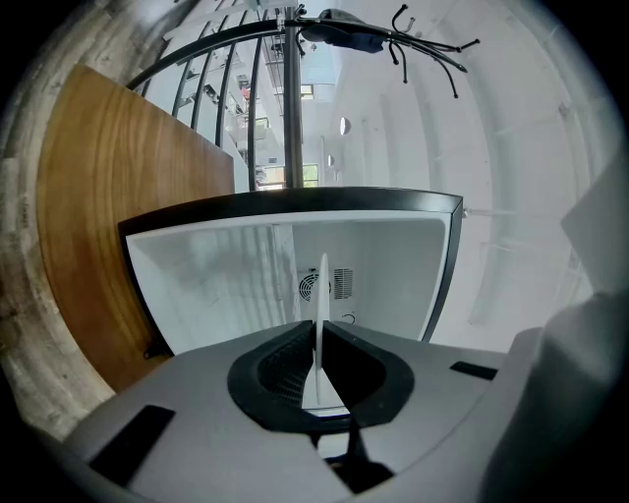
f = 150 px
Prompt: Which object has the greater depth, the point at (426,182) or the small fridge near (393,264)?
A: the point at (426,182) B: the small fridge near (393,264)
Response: A

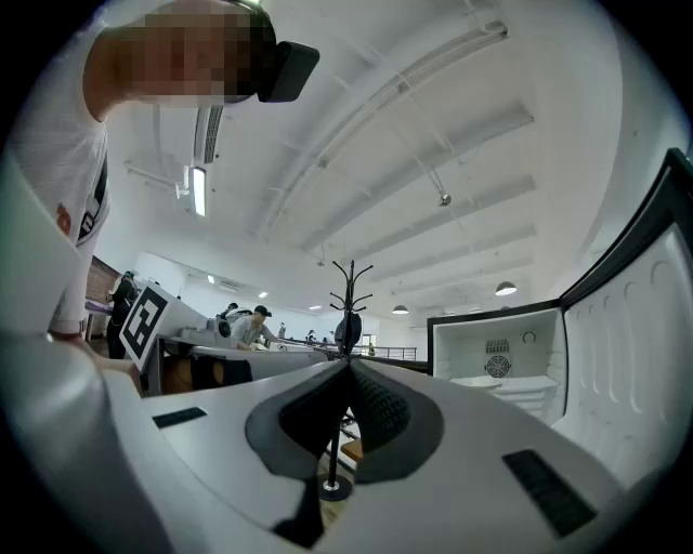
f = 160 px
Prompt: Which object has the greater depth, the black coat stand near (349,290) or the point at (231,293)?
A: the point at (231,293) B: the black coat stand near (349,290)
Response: A

